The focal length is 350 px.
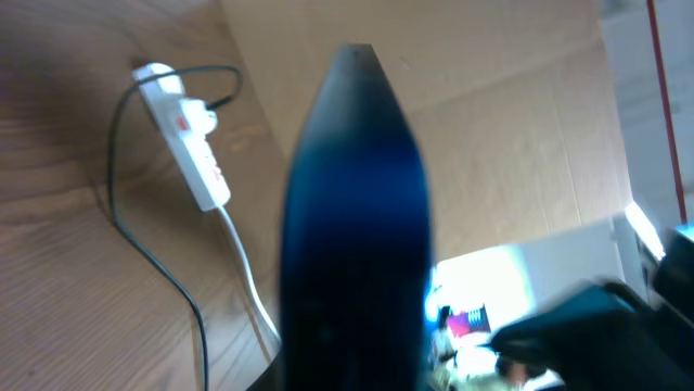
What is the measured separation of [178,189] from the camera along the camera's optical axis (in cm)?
46.6

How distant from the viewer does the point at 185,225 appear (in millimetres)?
458

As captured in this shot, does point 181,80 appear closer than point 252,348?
No

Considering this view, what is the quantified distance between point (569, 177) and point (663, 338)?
75.1 cm

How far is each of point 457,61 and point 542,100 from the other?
21.4 cm

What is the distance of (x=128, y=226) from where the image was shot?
36.7 centimetres

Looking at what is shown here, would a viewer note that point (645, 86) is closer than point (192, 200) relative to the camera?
No

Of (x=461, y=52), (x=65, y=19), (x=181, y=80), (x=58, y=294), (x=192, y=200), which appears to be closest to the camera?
(x=58, y=294)

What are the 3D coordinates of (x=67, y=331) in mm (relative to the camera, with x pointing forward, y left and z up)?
(276, 223, -108)

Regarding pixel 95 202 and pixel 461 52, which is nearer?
pixel 95 202

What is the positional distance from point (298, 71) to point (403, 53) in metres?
0.253

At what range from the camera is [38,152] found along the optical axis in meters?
0.299

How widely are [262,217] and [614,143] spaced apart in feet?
2.619

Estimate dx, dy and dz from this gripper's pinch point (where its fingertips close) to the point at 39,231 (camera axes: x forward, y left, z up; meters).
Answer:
(0.184, 0.248, 0.005)

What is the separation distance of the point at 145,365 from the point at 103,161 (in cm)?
20.9

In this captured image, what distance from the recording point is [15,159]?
280 millimetres

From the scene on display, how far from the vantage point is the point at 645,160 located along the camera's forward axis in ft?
8.607

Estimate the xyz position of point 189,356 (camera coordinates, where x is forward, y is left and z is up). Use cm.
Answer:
(39.0, 17.9, -17.9)

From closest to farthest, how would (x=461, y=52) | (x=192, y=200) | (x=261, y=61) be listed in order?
(x=192, y=200)
(x=461, y=52)
(x=261, y=61)

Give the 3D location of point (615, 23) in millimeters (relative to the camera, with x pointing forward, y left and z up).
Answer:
(2389, -1822, 1180)

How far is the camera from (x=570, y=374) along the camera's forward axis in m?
0.207

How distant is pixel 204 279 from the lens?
459mm

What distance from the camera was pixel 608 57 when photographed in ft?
2.473

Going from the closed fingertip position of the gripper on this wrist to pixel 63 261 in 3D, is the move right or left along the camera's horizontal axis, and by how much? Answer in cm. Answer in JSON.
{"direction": "left", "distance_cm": 23.7}

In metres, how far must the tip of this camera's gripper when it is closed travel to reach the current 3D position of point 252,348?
0.480

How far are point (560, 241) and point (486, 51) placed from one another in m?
2.988

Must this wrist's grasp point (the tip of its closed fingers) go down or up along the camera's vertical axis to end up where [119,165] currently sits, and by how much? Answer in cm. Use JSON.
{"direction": "up", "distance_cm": 6.7}
